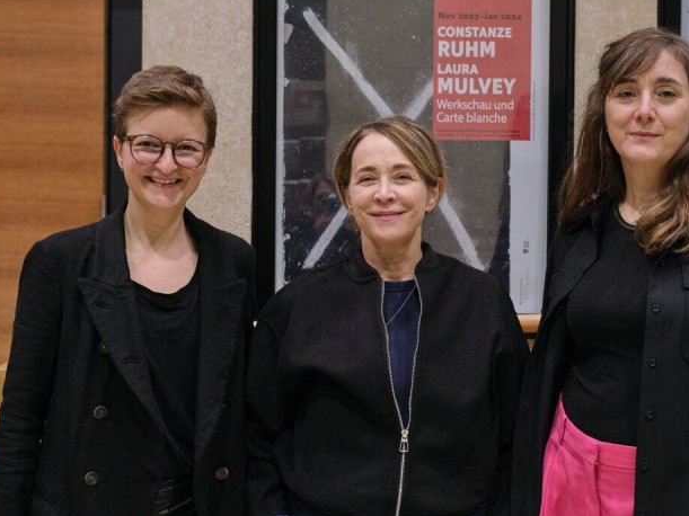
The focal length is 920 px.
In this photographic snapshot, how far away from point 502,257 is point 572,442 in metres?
1.42

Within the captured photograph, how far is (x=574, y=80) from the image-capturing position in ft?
10.9

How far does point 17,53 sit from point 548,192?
6.81 ft

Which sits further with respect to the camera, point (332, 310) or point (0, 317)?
point (0, 317)

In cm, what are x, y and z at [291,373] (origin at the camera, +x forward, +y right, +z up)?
(209, -12, -26)

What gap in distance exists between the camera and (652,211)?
1.94 m

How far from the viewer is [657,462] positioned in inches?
73.5

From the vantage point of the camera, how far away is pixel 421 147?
83.0 inches

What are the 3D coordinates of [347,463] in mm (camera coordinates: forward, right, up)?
(2022, 8, -451)

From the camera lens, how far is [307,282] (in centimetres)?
223

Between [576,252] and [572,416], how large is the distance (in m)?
0.37

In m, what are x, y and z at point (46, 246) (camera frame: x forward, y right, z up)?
(2.03, -0.65, 0.03)

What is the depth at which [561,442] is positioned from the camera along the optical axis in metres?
2.05

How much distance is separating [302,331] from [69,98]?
6.19ft

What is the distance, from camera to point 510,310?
2197 millimetres

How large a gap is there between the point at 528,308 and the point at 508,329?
49.8 inches

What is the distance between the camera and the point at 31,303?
2.01m

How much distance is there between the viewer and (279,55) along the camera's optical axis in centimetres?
332

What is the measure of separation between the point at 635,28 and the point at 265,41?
134 centimetres

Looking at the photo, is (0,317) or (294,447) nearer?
(294,447)

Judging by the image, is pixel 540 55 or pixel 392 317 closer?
pixel 392 317
